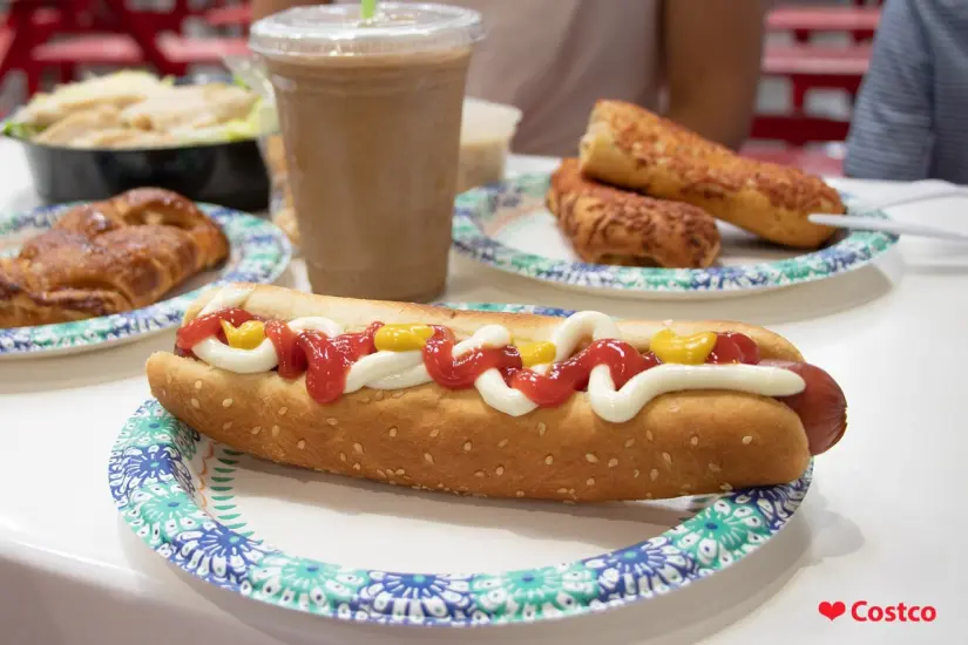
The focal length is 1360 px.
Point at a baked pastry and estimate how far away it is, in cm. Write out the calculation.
Pixel: (705, 176)
Endpoints: (586, 131), (832, 228)
Apparent span = sqrt((832 - 586)**2 + (228 - 131)**2) = 264 px
True span ~ 12.3 cm
Distance = focal length * true span / apparent span = 1360 * 12.3 / 264 = 63.4 cm
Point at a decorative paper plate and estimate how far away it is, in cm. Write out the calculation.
Pixel: (401, 522)
Endpoints: (120, 510), (759, 545)
Apparent span = sqrt((759 - 120)**2 + (545 - 510)**2) = 640 px
True span ~ 18.0 cm
Distance = focal length * true span / apparent span = 1360 * 18.0 / 640 = 38.2 cm
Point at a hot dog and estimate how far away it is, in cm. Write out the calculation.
Pixel: (499, 398)
Endpoints: (147, 369), (841, 426)
Apparent span = sqrt((841 - 147)**2 + (426 - 369)**2) = 696 px
True span ~ 21.1 cm
Distance = focal length * true span / apparent span = 1360 * 21.1 / 696 = 41.2 cm
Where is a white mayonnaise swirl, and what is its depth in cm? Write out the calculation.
Pixel: (492, 380)
Endpoints: (201, 343), (801, 389)
Apparent span = sqrt((801 - 201)**2 + (389 - 343)**2) = 602 px
True span ~ 18.0 cm
Distance = focal length * true span / apparent span = 1360 * 18.0 / 602 = 40.7 cm
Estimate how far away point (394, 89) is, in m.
0.50
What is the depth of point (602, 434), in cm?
39.9
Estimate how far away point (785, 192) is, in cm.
61.5
